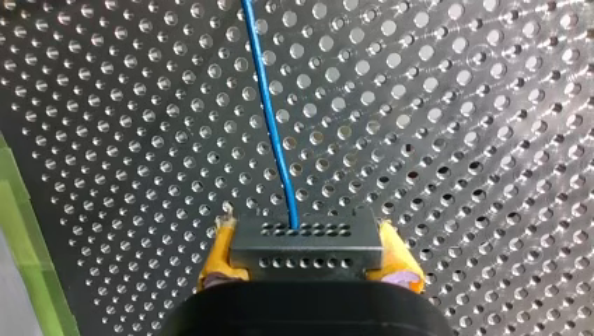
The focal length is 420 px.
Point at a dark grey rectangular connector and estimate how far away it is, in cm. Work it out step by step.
Location: (327, 251)
Edges: (229, 252), (381, 243)
Size in the image = √((381 − 229)² + (252 − 243)²) = 152 px
Actual size ≈ 4.0 cm
Depth = focal length × actual size ÷ size in the image = 420 × 4.0 ÷ 152 = 11.1 cm
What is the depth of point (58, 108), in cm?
32.7
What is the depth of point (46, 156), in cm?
34.3
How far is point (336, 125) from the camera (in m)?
0.290
